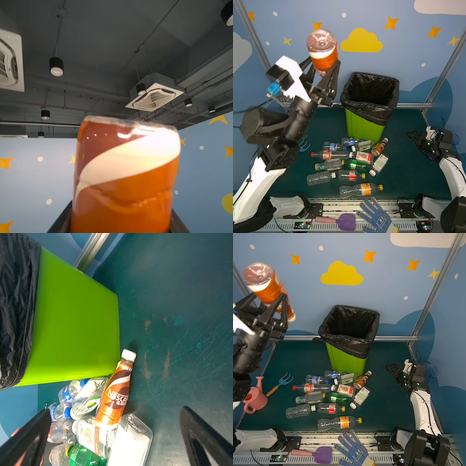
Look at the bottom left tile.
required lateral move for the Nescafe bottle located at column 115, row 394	right
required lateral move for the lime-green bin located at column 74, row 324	left
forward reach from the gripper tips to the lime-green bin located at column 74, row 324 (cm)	19.0
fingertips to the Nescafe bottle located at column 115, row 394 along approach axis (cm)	13.9
